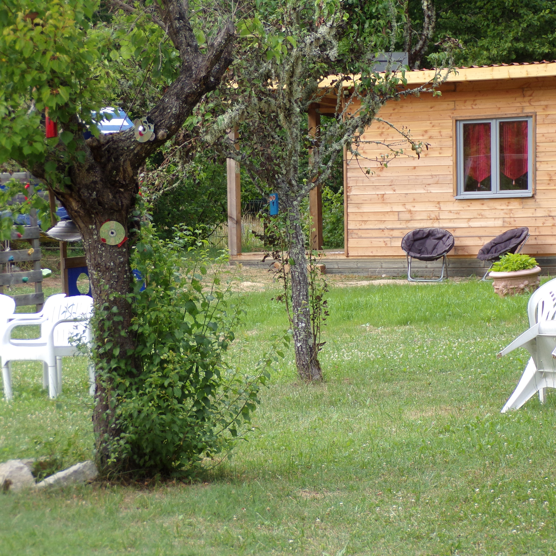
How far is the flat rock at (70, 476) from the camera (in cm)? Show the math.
Edges: (35, 487), (96, 467)
Real size ≈ 30.2 cm
Size in the image = √((96 − 35)² + (487 − 467)²) = 64 px
Focal length ≈ 2440 px
Depth = focal length × real size / size in the image = 2440 × 30.2 / 64 = 1151.4 cm
